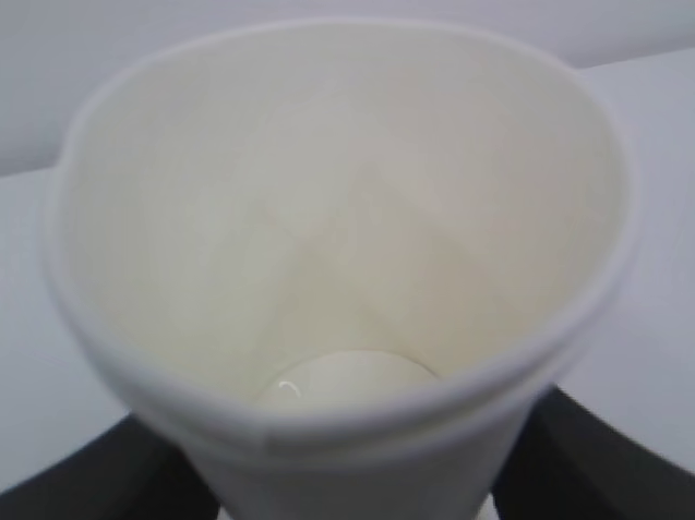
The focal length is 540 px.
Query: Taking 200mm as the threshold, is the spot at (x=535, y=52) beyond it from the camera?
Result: Yes
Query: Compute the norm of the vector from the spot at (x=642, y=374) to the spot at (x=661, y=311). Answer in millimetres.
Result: 31mm
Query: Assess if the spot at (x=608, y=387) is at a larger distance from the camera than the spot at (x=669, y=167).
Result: No
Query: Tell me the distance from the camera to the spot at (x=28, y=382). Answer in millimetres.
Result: 181mm
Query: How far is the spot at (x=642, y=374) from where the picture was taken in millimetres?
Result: 167mm
